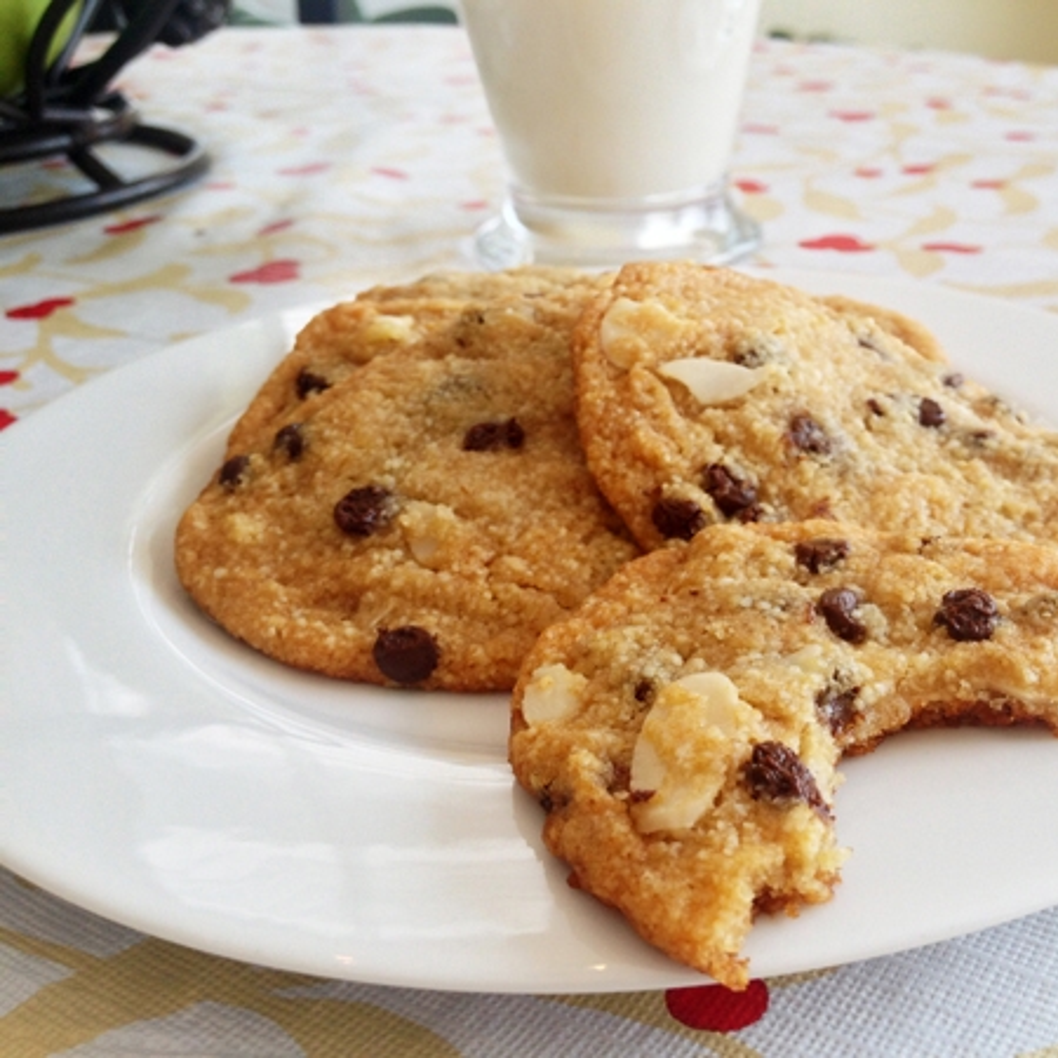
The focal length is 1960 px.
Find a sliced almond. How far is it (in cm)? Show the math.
Position in the image: (687, 751)
Edge pixels: (650, 833), (722, 673)
Span in the image = √((722 - 650)² + (833 - 673)²) = 175 px
Actual span ≈ 2.0 cm
Distance = focal length × actual span / span in the image = 1960 × 2.0 / 175 = 22.4 cm
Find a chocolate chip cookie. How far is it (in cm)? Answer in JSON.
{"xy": [784, 697], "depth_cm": 23.7}
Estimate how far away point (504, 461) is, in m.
0.297
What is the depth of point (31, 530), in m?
0.286
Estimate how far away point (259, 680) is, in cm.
26.8
